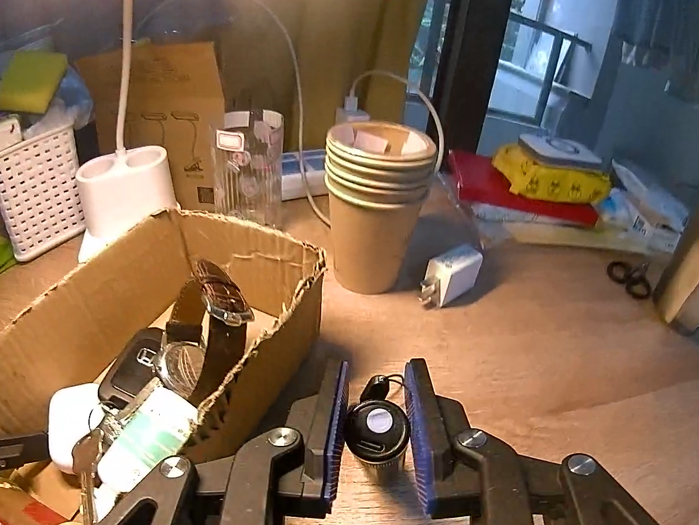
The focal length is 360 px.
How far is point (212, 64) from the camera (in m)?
0.229
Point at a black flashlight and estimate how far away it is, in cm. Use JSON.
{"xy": [379, 427], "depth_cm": 10.4}
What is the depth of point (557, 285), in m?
0.310
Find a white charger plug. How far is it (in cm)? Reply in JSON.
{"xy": [453, 275], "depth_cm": 25.5}
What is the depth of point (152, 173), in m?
0.256
